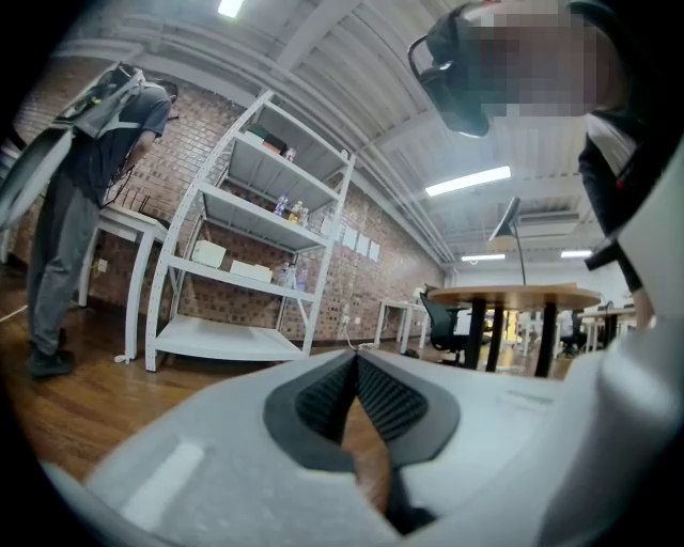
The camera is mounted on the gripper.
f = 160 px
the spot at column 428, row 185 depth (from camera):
2.42 m
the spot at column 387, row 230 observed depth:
2.58 m
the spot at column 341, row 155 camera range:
1.20 m
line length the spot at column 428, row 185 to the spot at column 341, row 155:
1.96 m
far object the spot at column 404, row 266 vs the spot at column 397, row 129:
The spot at column 404, row 266
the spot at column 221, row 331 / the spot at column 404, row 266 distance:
2.82 m
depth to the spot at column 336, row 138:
1.61 m
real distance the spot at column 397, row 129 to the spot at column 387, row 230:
1.47 m
